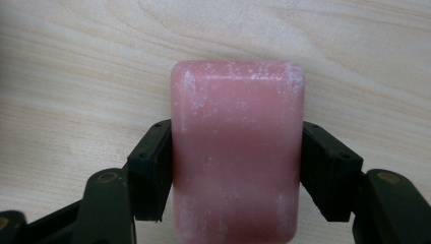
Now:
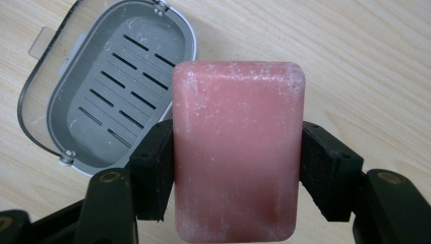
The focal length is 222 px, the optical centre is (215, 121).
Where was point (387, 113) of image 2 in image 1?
out of view
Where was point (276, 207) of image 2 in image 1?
moved
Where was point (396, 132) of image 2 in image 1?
[426, 0]
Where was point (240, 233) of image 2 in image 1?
moved
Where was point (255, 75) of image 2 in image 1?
moved
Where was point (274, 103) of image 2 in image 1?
moved
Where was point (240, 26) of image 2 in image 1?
out of view
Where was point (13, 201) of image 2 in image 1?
out of view
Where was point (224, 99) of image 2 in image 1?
moved
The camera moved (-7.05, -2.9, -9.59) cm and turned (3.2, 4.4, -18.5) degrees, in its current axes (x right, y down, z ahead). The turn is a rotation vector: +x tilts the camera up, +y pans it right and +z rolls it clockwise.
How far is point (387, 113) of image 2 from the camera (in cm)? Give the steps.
Same point in image 1: out of view, so can't triangulate
Estimated depth ≈ 21.1 cm
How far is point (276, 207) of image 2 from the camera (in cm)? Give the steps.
Same point in image 1: it moved, so can't triangulate
Estimated depth ≈ 8.1 cm
